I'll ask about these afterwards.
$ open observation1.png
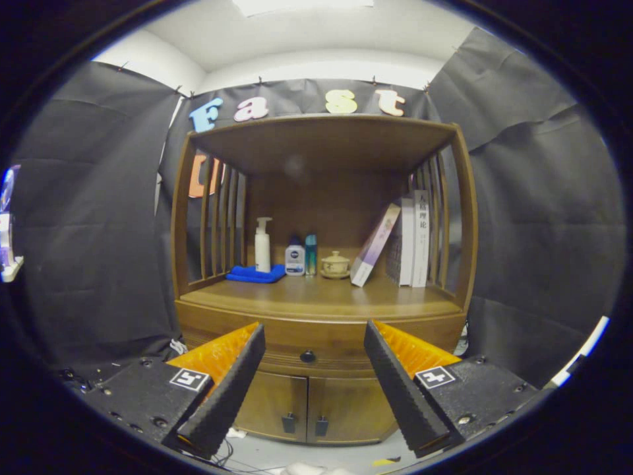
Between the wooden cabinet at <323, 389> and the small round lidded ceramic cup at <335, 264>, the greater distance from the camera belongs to the small round lidded ceramic cup.
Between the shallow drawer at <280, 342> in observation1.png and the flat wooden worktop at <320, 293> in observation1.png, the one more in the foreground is the shallow drawer.
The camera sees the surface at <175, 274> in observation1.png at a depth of 34.0 centimeters.
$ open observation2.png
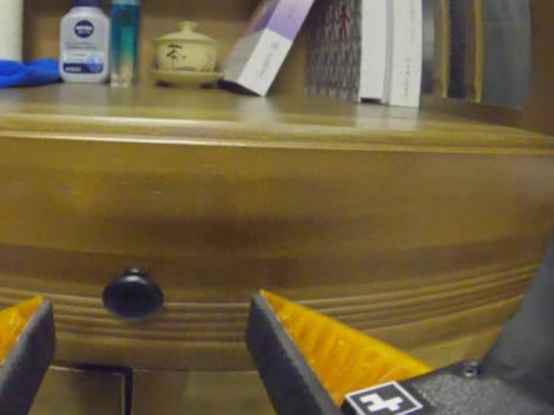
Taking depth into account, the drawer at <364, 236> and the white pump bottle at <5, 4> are 43.9 centimeters apart.
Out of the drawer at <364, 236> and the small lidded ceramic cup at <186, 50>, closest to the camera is the drawer.
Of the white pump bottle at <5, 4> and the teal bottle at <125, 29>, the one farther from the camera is the teal bottle.
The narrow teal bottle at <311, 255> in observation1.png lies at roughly 63.5 centimeters from the camera.
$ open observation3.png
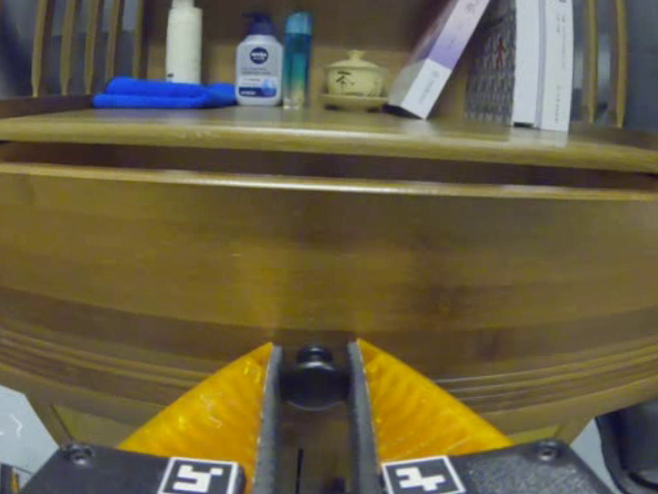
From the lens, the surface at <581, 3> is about 31.8 centimeters away.
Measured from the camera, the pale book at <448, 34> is 35.8 centimeters away.
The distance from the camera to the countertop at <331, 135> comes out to 21.4 centimeters.
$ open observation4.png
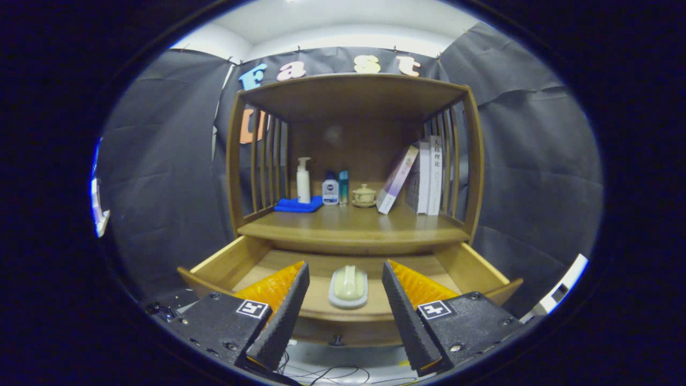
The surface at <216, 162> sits 96.5 centimeters from the camera.
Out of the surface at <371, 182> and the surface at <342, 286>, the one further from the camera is the surface at <371, 182>.
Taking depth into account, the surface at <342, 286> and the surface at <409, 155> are 42.0 centimeters apart.
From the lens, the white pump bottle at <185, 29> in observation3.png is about 42.0 centimeters away.
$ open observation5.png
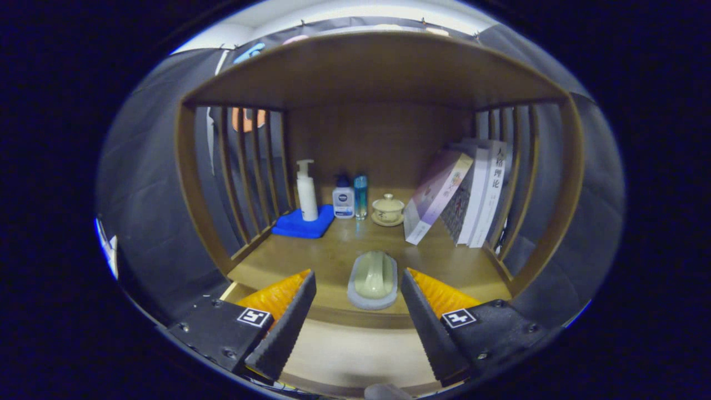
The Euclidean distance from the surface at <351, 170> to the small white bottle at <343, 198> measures 8.9 centimeters.
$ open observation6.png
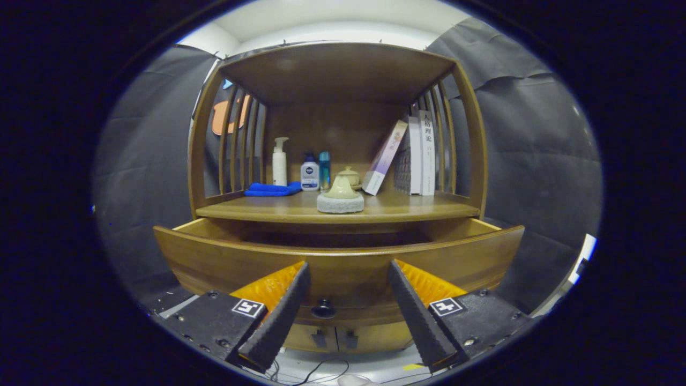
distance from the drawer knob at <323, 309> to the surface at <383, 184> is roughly 50.7 centimeters
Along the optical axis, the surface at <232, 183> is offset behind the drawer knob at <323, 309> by 24.7 centimeters.
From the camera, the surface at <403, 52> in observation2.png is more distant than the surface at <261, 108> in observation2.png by 10.9 centimeters.
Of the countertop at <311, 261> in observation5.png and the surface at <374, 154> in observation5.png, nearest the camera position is the countertop at <311, 261> in observation5.png.
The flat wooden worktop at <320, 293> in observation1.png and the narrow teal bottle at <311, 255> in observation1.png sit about 20.9 centimeters from each other.
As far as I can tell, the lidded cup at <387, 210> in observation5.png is 42.9 centimeters from the camera.
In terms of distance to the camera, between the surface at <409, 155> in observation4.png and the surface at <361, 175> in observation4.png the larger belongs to the surface at <361, 175> in observation4.png.
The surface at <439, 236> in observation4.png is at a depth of 31.4 centimeters.
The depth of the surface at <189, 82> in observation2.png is 41.3 centimeters.
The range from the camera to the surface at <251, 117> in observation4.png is 91.9 centimeters.
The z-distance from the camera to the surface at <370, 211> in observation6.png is 26.8 centimeters.
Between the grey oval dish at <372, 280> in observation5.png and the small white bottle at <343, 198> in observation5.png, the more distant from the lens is the small white bottle.
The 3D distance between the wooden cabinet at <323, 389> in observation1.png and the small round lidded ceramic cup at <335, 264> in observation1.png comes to 37.4 centimeters.
